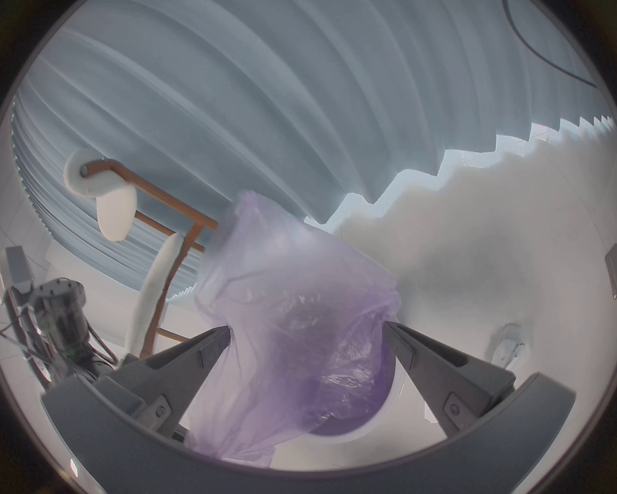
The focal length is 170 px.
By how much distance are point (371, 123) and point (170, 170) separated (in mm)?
671

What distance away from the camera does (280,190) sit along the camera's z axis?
0.581 meters

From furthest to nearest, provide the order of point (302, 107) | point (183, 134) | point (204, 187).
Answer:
point (204, 187) > point (183, 134) > point (302, 107)

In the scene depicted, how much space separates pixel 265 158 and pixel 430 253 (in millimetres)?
494

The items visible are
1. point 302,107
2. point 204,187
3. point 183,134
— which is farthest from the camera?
point 204,187

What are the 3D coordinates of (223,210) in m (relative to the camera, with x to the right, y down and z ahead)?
(-0.335, -0.146, 0.610)

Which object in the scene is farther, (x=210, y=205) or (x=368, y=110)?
(x=210, y=205)

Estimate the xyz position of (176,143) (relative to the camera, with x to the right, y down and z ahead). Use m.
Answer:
(-0.390, -0.309, 0.361)

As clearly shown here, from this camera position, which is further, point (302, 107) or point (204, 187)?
point (204, 187)

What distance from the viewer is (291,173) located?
0.466 metres

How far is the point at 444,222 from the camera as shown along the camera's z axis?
0.360 metres

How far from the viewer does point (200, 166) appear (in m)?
0.428

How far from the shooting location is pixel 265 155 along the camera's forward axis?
1.334ft

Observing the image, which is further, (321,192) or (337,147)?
(321,192)

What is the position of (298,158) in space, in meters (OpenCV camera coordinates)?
(-0.029, -0.264, 0.454)

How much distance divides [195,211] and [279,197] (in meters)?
0.298

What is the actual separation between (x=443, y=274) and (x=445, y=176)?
31.4cm

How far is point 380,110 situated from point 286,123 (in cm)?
25.4

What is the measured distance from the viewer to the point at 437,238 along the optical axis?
1.177ft

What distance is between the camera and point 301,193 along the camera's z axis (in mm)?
515

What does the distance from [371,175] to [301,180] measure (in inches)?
8.23

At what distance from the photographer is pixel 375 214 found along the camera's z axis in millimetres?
529

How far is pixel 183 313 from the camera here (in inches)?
53.28
